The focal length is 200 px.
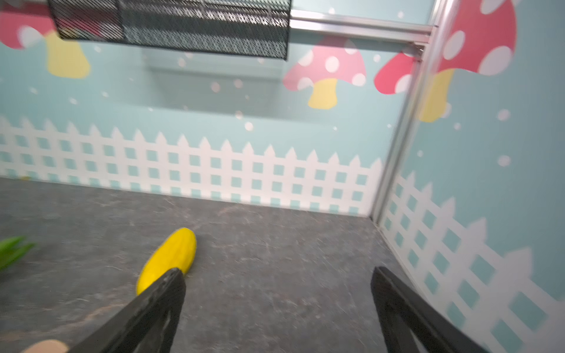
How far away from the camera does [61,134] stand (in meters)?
0.547

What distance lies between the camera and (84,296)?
0.966ft

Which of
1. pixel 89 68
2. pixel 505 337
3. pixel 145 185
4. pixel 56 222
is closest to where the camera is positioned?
pixel 505 337

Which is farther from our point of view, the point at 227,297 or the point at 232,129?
the point at 232,129

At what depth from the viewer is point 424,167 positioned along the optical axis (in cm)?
44.5

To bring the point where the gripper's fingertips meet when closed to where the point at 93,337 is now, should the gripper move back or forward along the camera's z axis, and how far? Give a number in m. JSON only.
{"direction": "back", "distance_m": 0.036}

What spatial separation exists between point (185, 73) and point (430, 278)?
697 millimetres

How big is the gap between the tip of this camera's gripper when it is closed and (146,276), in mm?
287

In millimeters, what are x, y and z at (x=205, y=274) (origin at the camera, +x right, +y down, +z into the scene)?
(-127, 176, 348)

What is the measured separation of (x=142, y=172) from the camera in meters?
0.582

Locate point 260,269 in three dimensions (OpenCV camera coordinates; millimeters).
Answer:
(-33, 178, 371)

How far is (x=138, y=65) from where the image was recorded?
48.7 cm

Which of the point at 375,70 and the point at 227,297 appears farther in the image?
the point at 375,70

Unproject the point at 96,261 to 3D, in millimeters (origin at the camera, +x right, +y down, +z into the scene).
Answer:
(-318, 154, 347)

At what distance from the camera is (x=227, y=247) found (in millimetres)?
411

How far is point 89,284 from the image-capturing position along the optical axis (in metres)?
0.310

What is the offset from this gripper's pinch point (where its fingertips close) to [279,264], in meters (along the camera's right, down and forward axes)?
(0.005, 0.125, 0.293)

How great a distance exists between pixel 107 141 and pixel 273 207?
497mm

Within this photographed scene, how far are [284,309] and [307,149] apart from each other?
1.175ft

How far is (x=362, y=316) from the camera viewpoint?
0.312 meters

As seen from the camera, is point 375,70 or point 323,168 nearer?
point 375,70

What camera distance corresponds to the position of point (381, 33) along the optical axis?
1.396 feet

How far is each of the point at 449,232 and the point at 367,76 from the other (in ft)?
1.176

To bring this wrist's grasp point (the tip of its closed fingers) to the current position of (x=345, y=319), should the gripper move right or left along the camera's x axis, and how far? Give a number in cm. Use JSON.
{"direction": "right", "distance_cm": 10.6}

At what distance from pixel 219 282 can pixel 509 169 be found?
470 mm

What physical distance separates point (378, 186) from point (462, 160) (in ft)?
0.770

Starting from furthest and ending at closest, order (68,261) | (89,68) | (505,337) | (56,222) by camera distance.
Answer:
(89,68) → (56,222) → (68,261) → (505,337)
